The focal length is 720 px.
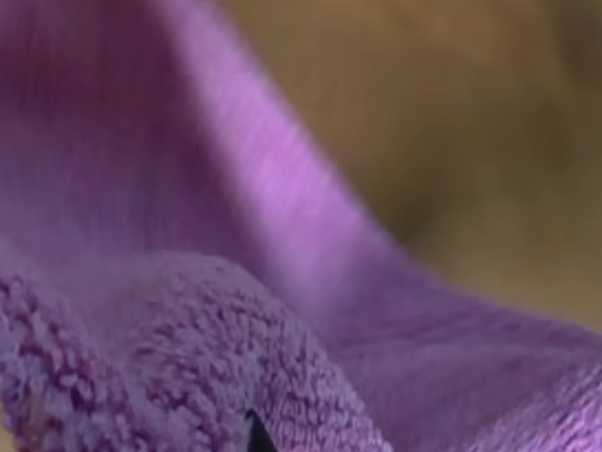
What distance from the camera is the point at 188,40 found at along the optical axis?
25.3 centimetres

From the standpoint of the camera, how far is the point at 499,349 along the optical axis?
0.245 m

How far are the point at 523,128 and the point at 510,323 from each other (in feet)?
0.516

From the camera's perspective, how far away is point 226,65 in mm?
264

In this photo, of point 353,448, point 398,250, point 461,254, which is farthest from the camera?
point 461,254

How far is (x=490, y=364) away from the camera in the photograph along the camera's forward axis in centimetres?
23.6

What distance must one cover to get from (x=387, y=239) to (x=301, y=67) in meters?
0.087

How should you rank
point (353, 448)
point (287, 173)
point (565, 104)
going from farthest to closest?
point (565, 104)
point (287, 173)
point (353, 448)

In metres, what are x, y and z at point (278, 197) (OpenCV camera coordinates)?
(-0.009, -0.011, 0.278)

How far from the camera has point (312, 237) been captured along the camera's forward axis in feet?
0.943

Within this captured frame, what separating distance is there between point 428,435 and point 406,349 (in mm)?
46

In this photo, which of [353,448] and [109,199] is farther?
[109,199]

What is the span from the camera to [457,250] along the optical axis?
0.358 metres

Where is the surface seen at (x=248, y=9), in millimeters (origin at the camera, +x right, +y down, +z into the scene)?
(-21, -84, 274)

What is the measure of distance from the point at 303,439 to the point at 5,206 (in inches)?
5.32

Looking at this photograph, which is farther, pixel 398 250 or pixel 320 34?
pixel 398 250

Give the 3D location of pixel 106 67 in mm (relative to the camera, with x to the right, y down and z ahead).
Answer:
(-66, -54, 235)

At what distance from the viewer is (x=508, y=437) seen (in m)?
0.212

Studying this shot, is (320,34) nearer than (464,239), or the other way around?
(320,34)

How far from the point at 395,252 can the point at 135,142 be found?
0.134 metres

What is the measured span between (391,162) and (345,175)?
1.11 inches

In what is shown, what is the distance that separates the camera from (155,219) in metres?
0.246

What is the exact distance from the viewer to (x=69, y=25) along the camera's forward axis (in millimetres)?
226
